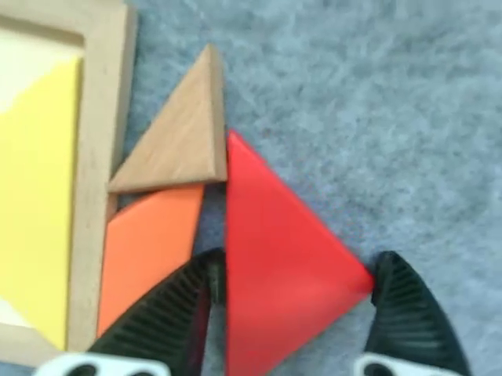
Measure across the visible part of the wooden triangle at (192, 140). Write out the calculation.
Real span ≈ 2.1 cm
Endpoints: (156, 115), (226, 164)
Apparent span = sqrt((226 - 156)^2 + (164 - 115)^2) = 85 px
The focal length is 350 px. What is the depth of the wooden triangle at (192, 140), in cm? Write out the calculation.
Distance = focal length * real span / apparent span = 350 * 2.1 / 85 = 8.6 cm
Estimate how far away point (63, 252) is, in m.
0.105
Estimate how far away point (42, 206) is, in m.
0.100
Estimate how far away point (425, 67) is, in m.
0.092
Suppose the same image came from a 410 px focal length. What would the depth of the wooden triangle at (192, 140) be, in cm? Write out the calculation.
Distance = focal length * real span / apparent span = 410 * 2.1 / 85 = 10.1 cm
